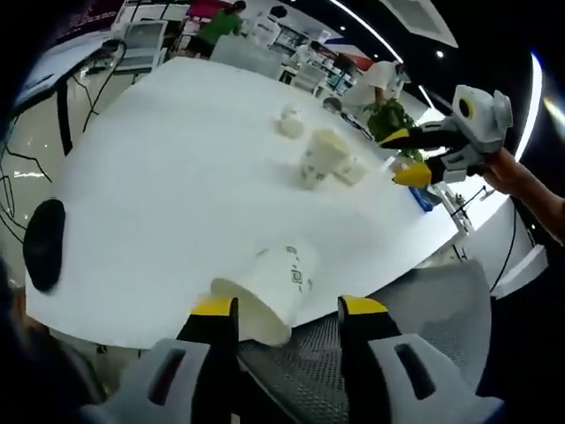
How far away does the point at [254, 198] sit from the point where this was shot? Approx. 0.262m.
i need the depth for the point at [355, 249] Approx. 0.295m.
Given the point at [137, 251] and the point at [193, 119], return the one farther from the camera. The point at [193, 119].
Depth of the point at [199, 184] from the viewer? Approx. 0.231m.
